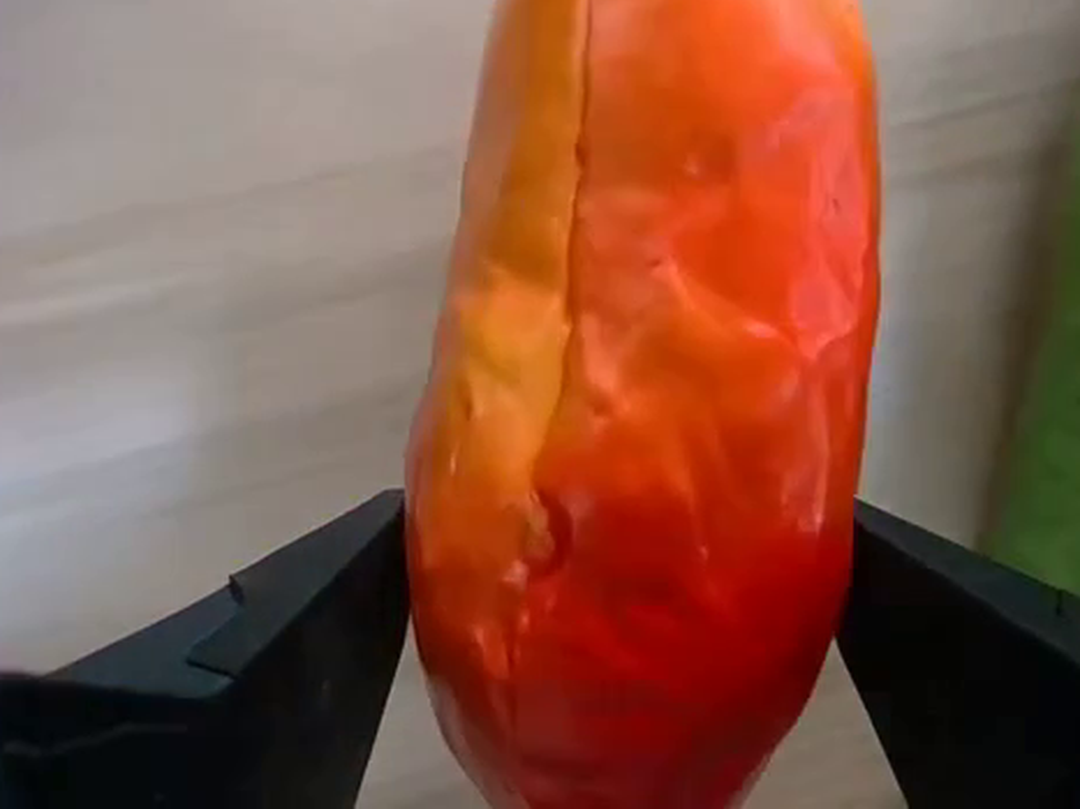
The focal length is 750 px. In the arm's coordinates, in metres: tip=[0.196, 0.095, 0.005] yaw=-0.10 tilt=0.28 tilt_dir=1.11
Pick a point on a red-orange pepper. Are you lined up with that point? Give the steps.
Red-orange pepper: pixel (651, 324)
Where the gripper would land: (631, 529)
Error right in the image ≈ -0.003 m
Error up in the image ≈ 0.029 m
Image right, in the arm's axes = (cos(yaw), sin(yaw)) = (cos(-0.10), sin(-0.10)) = (0.995, -0.100)
Image up, in the arm's axes = (-sin(yaw), cos(yaw)) = (0.100, 0.995)
Move = error right * image right + error up * image up = -0.003 * (0.995, -0.100) + 0.029 * (0.100, 0.995) = (0.000, 0.029) m
Goal = tip + move = (0.196, 0.095) + (0.000, 0.029) = (0.196, 0.124) m
Distance to move = sqrt(0.000^2 + 0.029^2) = 0.029 m
Lined up (within 0.02 m)? 0.029 >= 0.02, so no
